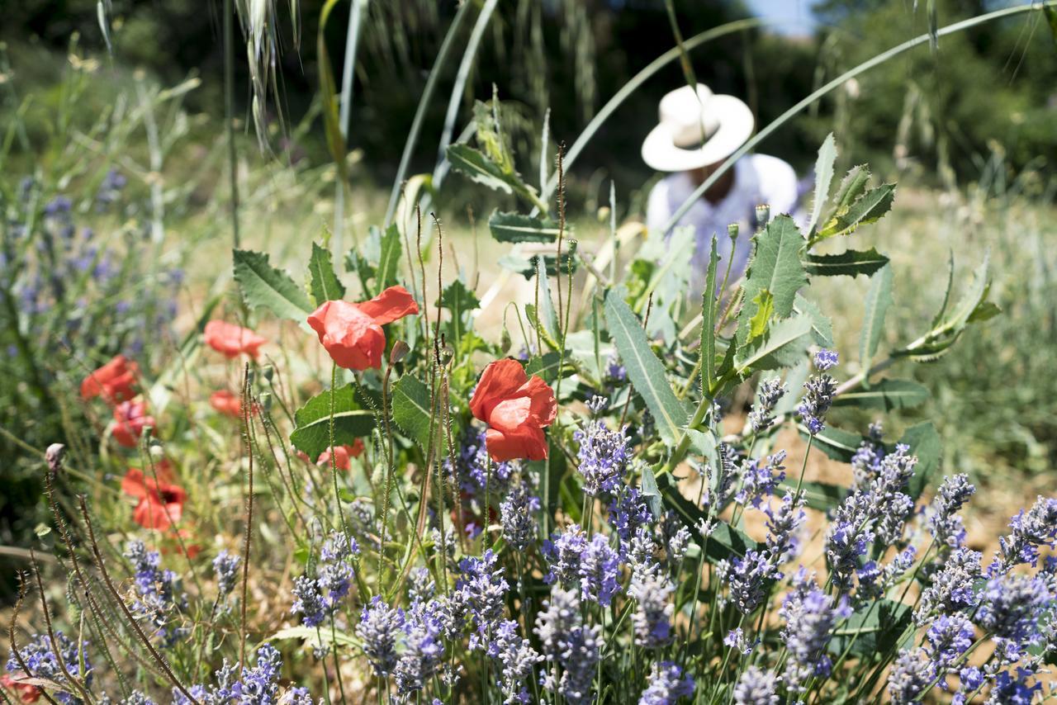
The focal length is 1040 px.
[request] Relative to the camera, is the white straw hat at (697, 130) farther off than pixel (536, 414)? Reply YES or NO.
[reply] YES
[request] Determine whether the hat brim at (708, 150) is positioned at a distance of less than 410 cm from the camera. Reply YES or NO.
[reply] YES
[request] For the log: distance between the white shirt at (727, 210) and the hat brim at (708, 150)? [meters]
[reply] 0.241
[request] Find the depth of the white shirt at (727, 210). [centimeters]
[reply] 302.2
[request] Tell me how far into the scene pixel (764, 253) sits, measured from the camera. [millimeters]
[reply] 1198
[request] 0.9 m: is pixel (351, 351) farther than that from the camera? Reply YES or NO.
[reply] YES
